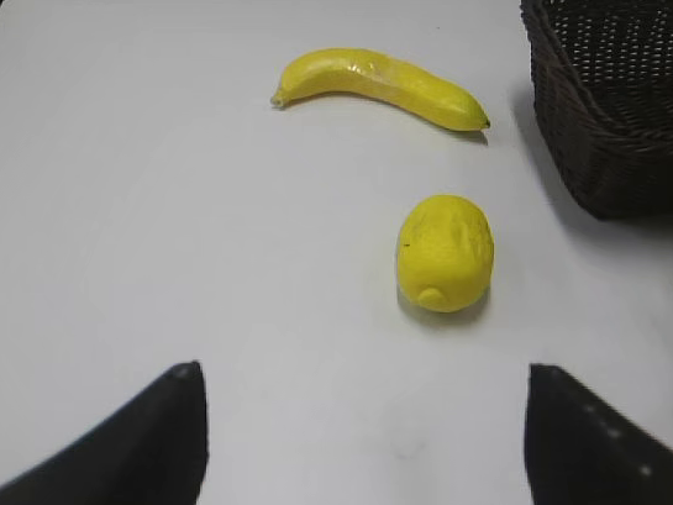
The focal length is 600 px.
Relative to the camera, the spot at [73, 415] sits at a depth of 36.4 cm.
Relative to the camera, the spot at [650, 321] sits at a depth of 39.3 cm.
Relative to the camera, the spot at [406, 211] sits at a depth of 46.0 cm.
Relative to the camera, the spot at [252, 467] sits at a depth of 34.2 cm.
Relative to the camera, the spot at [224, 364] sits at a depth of 38.2 cm.
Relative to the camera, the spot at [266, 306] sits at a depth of 40.8 cm.
